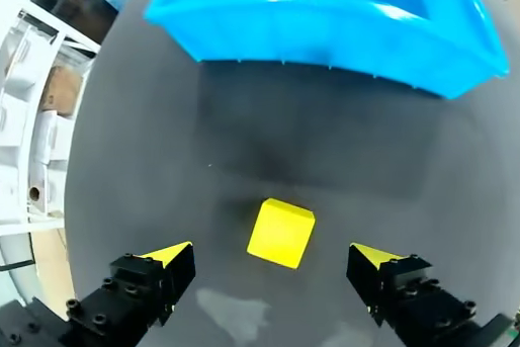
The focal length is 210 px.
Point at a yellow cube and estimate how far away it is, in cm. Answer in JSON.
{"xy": [280, 234], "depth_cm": 11.2}
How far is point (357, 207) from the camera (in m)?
0.136
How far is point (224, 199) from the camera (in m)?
0.149
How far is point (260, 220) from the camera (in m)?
0.114
